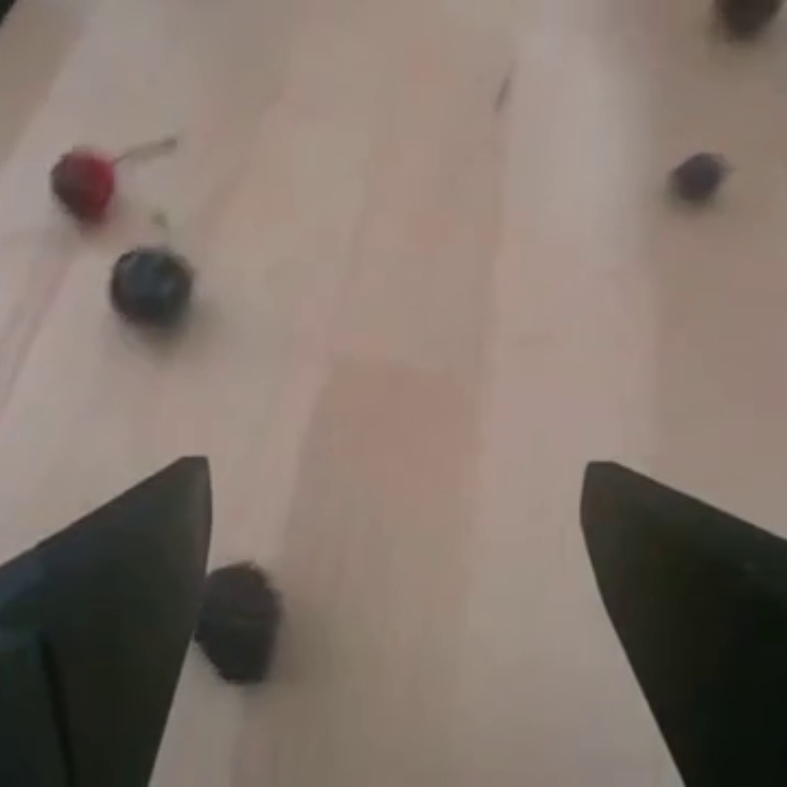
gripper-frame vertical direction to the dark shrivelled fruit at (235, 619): Down.
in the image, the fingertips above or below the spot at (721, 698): Above.
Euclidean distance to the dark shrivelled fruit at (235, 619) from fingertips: 2.8 in.
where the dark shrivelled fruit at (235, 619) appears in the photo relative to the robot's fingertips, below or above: Below.
